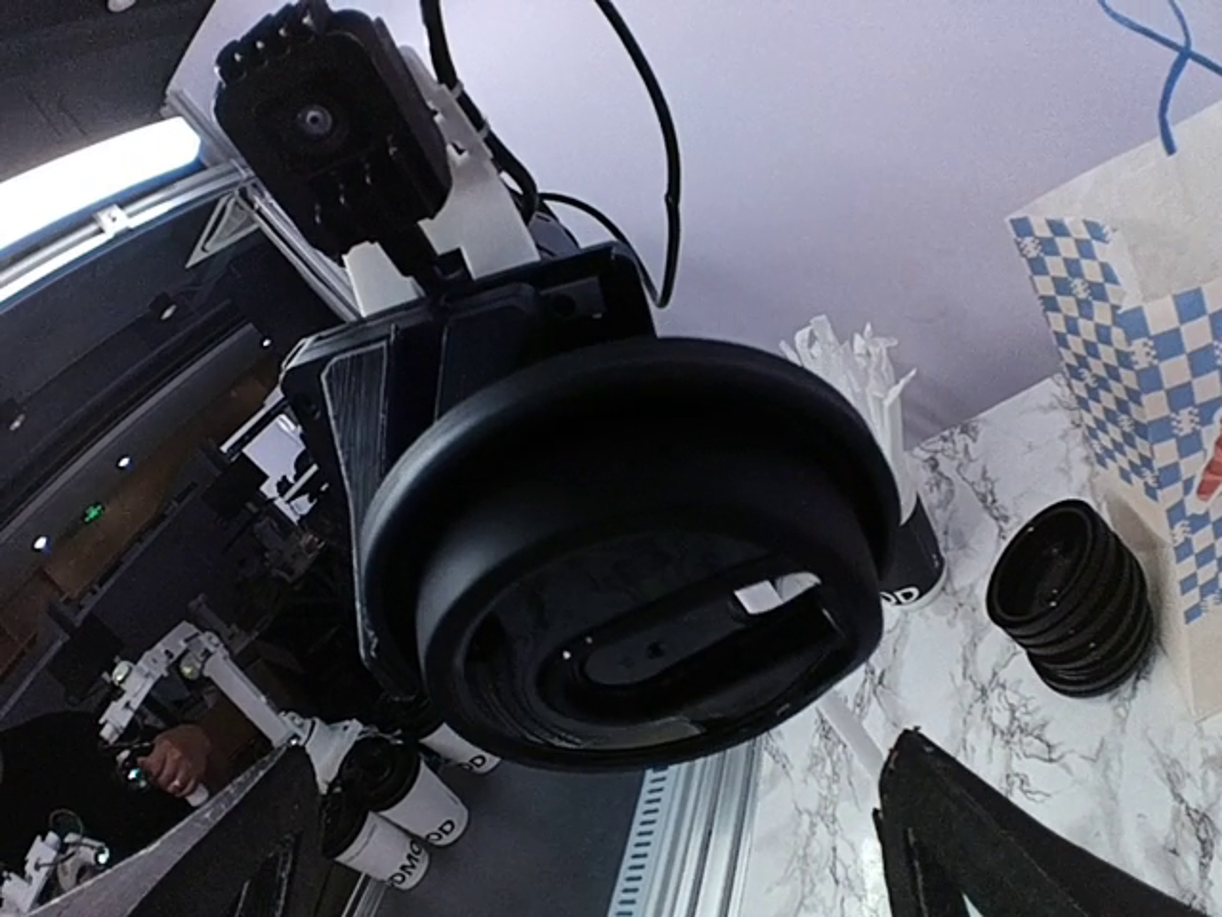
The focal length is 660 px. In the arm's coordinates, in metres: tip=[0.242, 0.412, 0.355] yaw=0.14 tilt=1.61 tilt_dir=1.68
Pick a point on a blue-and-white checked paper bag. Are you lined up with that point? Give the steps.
Blue-and-white checked paper bag: at (1121, 247)
Going straight down, the gripper lands at: (602, 788)
Offset right in the image ≈ 0.230 m
Offset up in the image ≈ 0.165 m
Image right, in the arm's axes = (cos(yaw), sin(yaw)) = (cos(0.14), sin(0.14)) = (0.990, 0.140)
Image up, in the arm's axes = (-sin(yaw), cos(yaw)) = (-0.140, 0.990)
Move = offset right × image right + offset up × image up = 0.230 × (0.990, 0.140) + 0.165 × (-0.140, 0.990) = (0.205, 0.196) m
Target = tip + move = (0.242, 0.412) + (0.205, 0.196) = (0.447, 0.608) m
Length of the move = √(0.205² + 0.196²) = 0.284 m
Lined up (within 0.02 m)? 0.284 ≥ 0.02, so no
